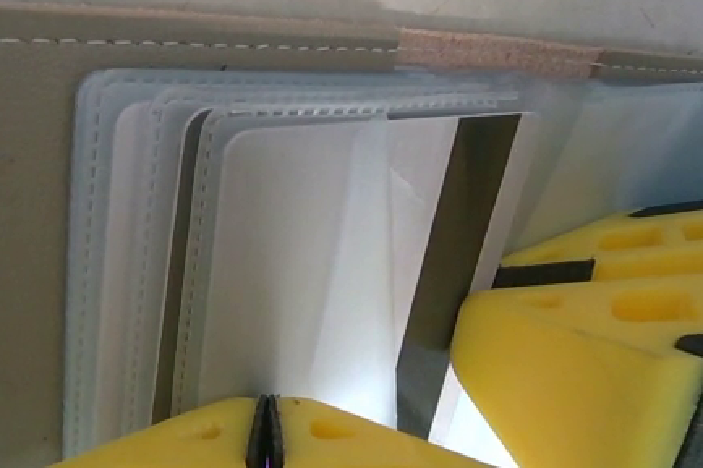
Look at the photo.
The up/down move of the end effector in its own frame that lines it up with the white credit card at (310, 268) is 0.02 m up.
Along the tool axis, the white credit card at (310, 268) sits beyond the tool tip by 0.01 m.
